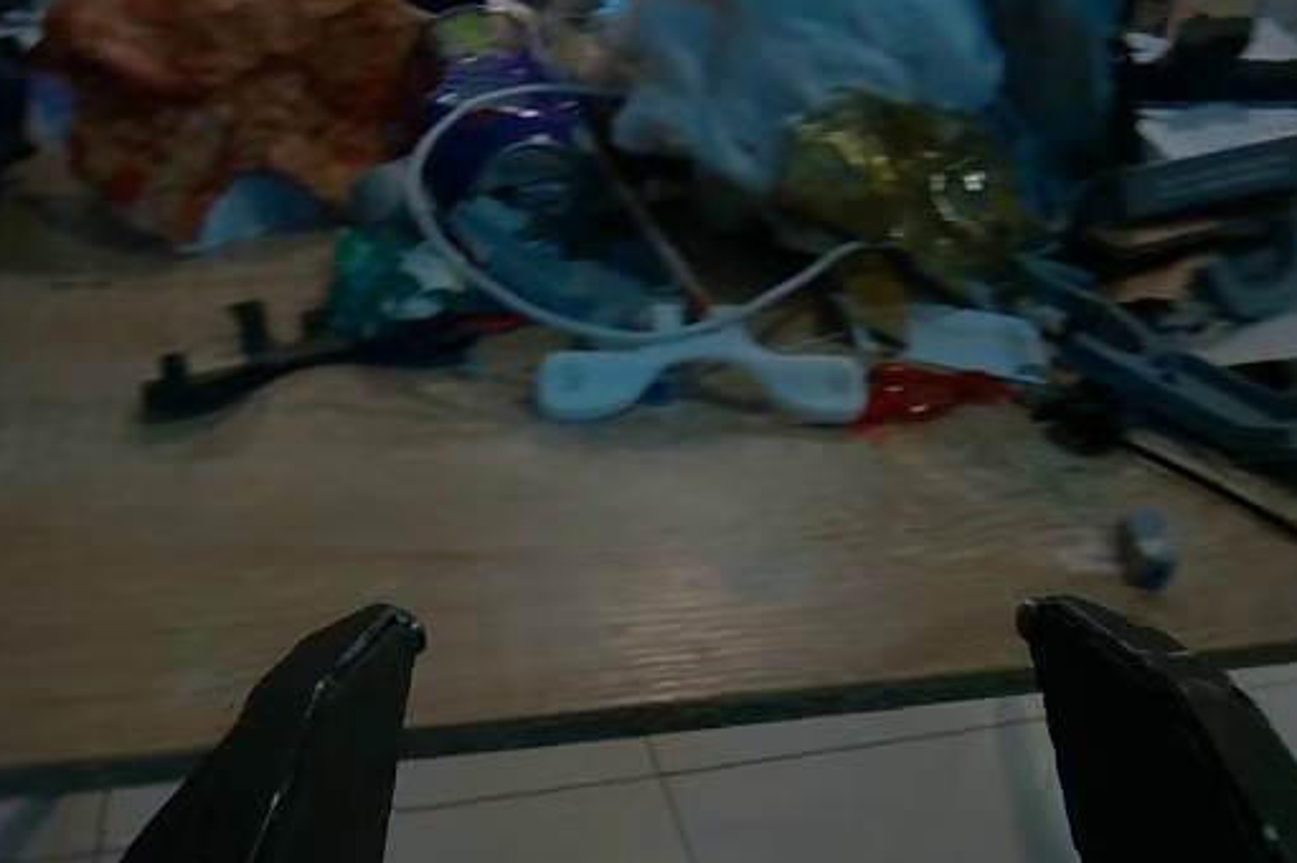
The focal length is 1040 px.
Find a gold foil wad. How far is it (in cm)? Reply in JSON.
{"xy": [907, 176], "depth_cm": 39.5}
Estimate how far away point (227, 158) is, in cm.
42.0
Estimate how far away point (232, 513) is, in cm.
28.2
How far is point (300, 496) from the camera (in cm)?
29.0
